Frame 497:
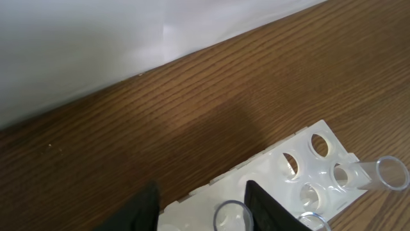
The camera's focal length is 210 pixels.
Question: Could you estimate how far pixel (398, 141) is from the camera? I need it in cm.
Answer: 26.6 centimeters

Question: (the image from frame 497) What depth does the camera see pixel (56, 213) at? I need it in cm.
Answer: 18.8 centimeters

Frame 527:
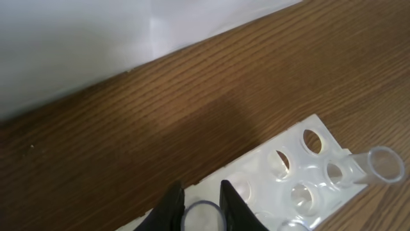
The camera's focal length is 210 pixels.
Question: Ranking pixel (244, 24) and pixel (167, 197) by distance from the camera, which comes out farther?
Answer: Pixel (244, 24)

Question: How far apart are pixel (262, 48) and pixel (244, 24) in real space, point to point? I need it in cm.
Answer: 4.5 centimeters

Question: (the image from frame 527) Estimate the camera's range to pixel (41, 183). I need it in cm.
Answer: 18.7 centimeters

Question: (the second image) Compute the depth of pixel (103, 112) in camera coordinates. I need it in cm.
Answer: 21.6 centimeters

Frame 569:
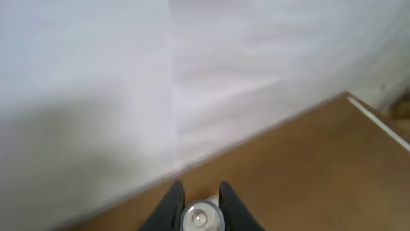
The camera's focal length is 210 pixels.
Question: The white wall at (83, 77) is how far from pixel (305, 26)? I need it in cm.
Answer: 42.7 centimeters

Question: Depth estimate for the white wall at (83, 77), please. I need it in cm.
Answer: 26.3 centimeters

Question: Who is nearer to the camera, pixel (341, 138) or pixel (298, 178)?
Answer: Pixel (298, 178)

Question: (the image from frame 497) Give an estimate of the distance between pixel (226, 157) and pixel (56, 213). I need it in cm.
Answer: 17.1 centimeters

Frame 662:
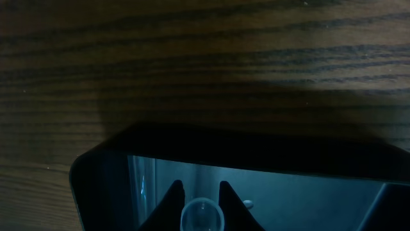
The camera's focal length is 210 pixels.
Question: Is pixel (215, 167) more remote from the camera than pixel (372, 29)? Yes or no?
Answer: Yes

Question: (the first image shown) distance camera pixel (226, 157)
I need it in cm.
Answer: 22.6 centimeters

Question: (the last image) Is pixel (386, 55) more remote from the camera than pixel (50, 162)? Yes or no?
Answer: No

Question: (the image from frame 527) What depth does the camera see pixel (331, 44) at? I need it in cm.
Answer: 30.5 centimeters

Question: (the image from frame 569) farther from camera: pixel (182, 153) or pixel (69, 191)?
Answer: Pixel (182, 153)

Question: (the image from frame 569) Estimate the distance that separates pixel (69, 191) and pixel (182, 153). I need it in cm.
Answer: 24.1 centimeters

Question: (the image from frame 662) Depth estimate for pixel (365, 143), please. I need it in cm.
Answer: 12.1 centimeters

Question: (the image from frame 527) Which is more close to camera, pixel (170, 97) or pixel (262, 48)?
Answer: Pixel (170, 97)

